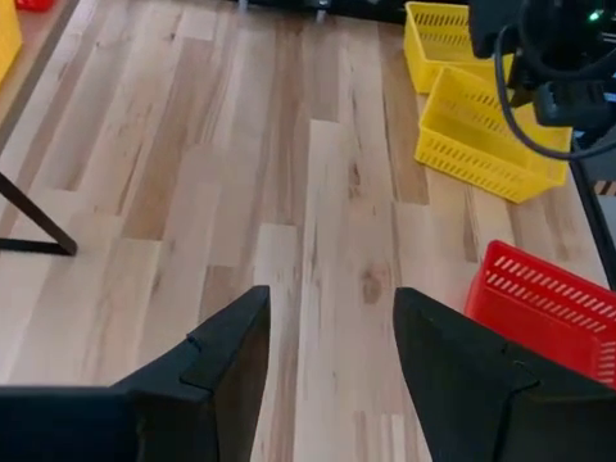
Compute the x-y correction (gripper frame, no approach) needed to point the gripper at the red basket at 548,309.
223mm right, 145mm down
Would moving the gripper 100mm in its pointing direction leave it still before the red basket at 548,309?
yes
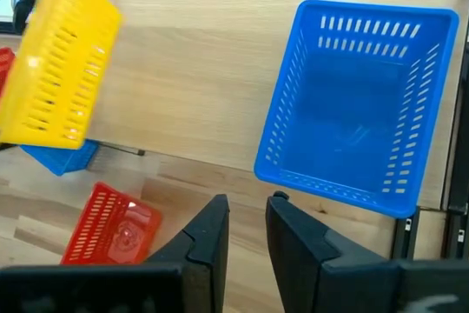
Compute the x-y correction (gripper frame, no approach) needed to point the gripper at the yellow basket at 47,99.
179mm left, 14mm up
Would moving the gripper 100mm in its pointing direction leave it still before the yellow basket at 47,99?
yes
